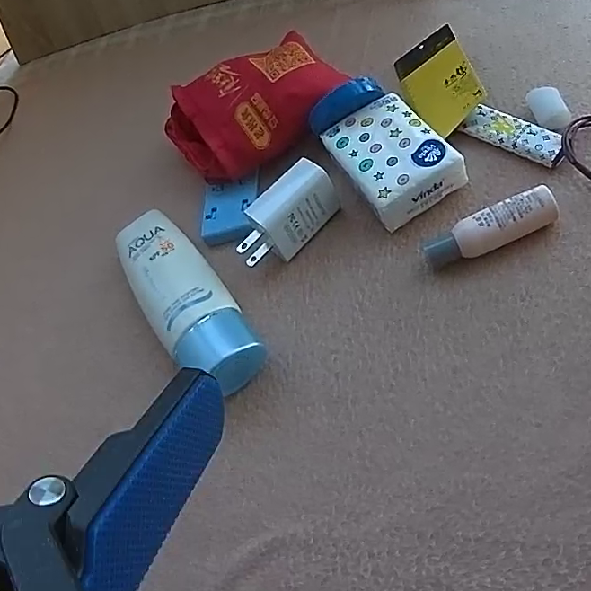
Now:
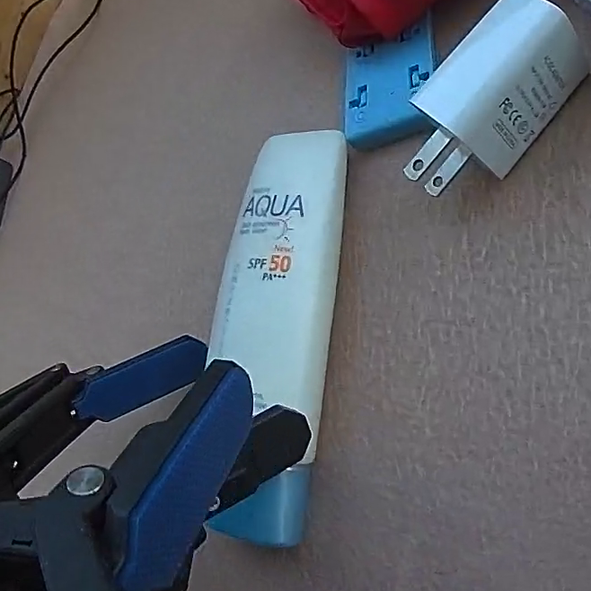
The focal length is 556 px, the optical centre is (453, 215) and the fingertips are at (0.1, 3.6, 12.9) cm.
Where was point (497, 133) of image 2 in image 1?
[286, 233]
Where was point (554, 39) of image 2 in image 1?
[319, 185]
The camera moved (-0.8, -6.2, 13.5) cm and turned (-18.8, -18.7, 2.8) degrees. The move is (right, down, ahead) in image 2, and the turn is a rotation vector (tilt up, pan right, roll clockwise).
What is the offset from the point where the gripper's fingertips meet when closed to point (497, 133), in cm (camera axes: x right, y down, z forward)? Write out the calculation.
Match in image 1: (286, 233)
Lens distortion: small
With the camera's turn undone = (286, 233) rotated by (18.8, 18.7, -2.8) degrees = (467, 51)
Shift in y = 51 - 133 = -82 px
Pixels from centre = 51 - 215 = -164 px
Depth = (focal length × move down - pixels from centre × move ahead) / shift = (556 × (-6.2) - (-164) × 13.5) / (-82) = (-3447.2 - (-2214)) / (-82) = -1233.2 / (-82) = 15.0 cm
Right of the camera = (x - centre x) × depth / focal length = (497 - 453) × 15.0 / 556 = 1.2 cm
Down from the camera = (y - centre y) × depth / focal length = (133 - 215) × 15.0 / 556 = -2.2 cm
Offset = (right, down, depth) - fingertips = (1.2, -2.2, 15.0) - (0.1, 3.6, 12.9) = (1.1, -5.8, 2.1) cm
If I closed now, would that point be between the fingertips? no
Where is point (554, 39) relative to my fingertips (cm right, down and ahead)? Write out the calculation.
Match in image 1: (319, 185)
Lens distortion: too large to triangulate
Estimated depth ≈ 14.6 cm
Right of the camera ≈ 2.8 cm
Down from the camera ≈ -4.9 cm
Offset = (right, down, depth) - fingertips = (2.8, -4.9, 14.6) - (0.1, 3.6, 12.9) = (2.7, -8.5, 1.7) cm
If I closed now, would that point be between the fingertips? no
